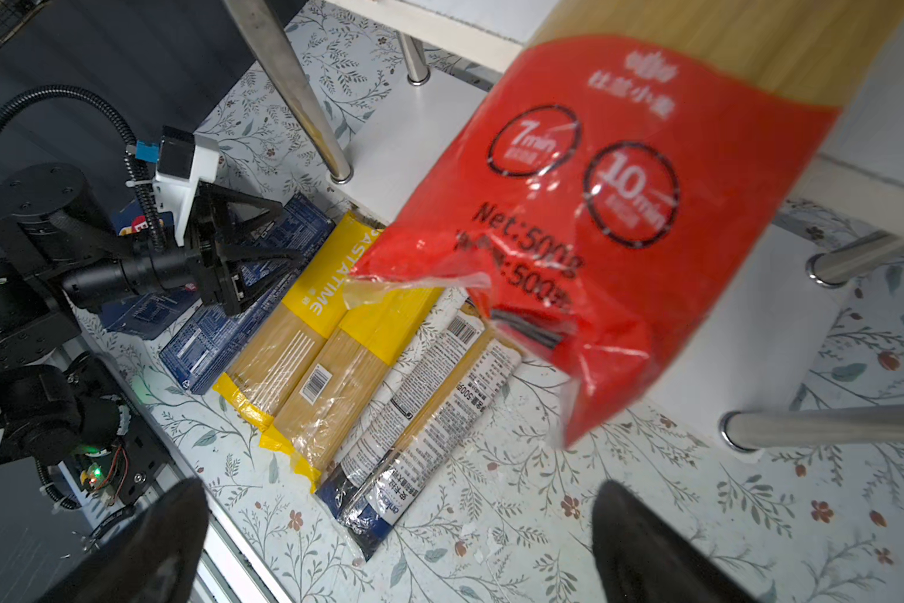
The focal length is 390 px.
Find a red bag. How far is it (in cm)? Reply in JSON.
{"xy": [596, 202], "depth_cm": 8.1}
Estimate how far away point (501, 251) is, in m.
0.09
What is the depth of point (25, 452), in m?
0.39
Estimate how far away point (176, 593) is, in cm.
8.4
